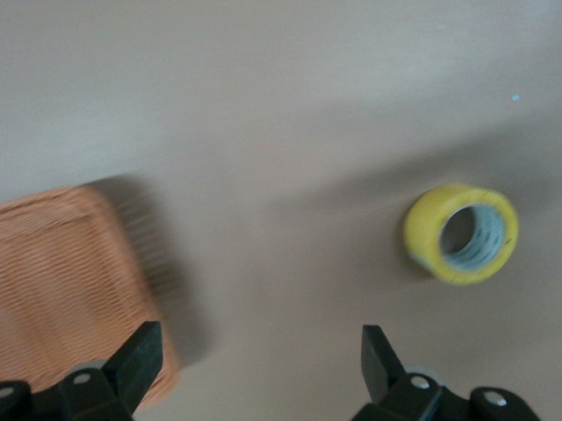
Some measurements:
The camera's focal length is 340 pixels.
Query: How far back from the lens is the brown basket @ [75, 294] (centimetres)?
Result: 38.6 cm.
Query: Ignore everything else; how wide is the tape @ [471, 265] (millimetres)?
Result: 122 mm.
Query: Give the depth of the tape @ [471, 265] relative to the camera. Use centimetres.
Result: 39.9 cm.
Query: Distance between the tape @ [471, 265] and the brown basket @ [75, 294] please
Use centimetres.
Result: 46.1 cm.
